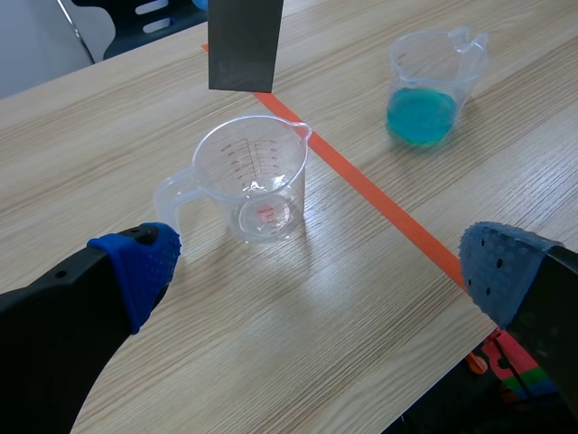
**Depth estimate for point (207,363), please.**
~27.8 centimeters

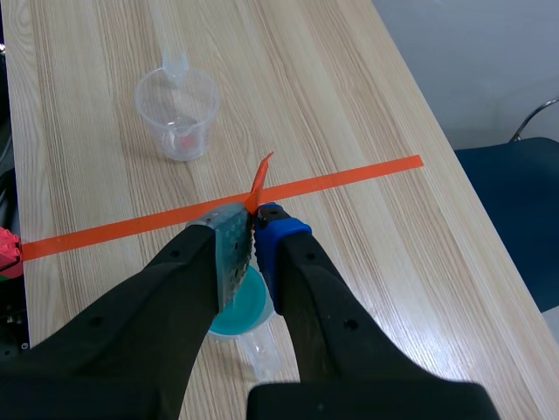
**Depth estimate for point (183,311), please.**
~8.5 centimeters

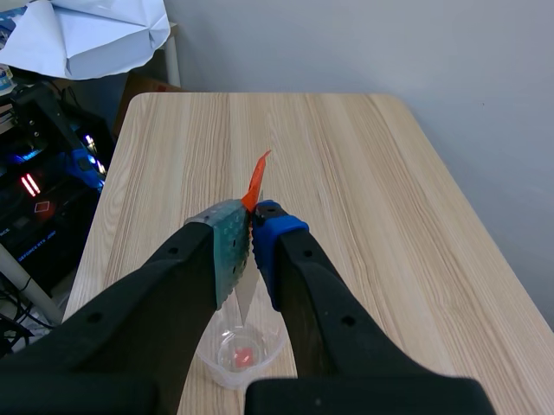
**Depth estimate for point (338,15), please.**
~72.7 centimeters

